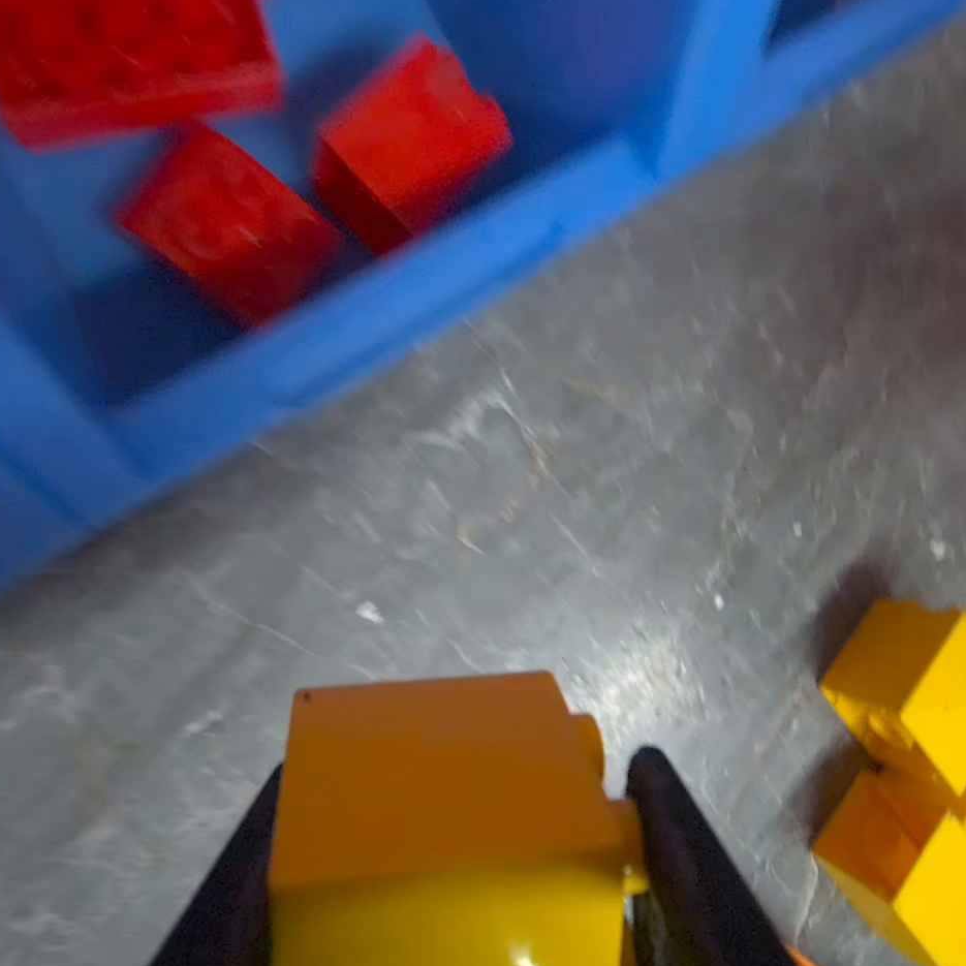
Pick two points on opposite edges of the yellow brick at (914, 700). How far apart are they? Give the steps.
True size: about 5.4 cm
Opposite edges: (879, 762), (964, 613)
Apparent size = sqrt((964 - 879)^2 + (762 - 613)^2) = 172 px
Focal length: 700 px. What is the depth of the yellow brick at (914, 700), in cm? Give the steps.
Distance from the camera = focal length * true size / apparent size = 700 * 5.4 / 172 = 22.0 cm
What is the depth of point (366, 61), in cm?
20.4
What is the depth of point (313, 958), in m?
0.069
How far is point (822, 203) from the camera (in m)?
0.254
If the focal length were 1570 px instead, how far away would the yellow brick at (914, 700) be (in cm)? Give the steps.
Distance from the camera = focal length * true size / apparent size = 1570 * 5.4 / 172 = 49.3 cm
